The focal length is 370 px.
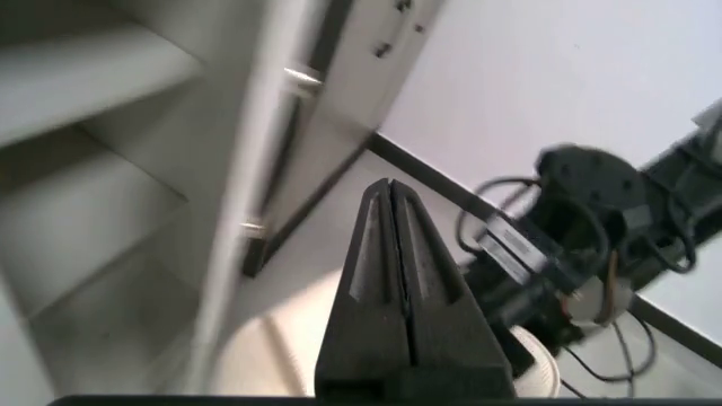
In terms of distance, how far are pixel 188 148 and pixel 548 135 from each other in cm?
134.9

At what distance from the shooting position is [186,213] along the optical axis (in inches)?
21.46

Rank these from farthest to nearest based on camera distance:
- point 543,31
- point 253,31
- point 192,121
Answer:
point 543,31 > point 192,121 > point 253,31

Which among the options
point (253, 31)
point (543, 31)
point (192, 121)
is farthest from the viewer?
point (543, 31)

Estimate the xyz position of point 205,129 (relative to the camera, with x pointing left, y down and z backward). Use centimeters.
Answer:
(18.9, -9.6, -45.2)

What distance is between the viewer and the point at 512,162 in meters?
1.51

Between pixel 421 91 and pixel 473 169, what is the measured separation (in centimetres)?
35.3

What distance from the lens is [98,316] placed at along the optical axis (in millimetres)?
566

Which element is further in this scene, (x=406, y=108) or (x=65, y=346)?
(x=406, y=108)

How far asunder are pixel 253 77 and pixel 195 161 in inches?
6.30

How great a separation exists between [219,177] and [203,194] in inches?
1.84

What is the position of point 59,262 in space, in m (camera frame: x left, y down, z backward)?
(0.341, 0.063, -0.411)

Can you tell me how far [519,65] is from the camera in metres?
1.28

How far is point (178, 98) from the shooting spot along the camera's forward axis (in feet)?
1.45

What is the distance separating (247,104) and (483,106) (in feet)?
3.68

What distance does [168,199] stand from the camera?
53.6 cm

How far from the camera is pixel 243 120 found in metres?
0.43

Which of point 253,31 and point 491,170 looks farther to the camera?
point 491,170

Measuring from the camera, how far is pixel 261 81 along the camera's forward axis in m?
0.40

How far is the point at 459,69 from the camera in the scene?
4.102ft

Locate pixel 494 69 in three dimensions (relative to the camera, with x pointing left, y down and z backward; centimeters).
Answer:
(-47.5, -48.1, -127.6)

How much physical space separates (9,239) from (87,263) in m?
0.08
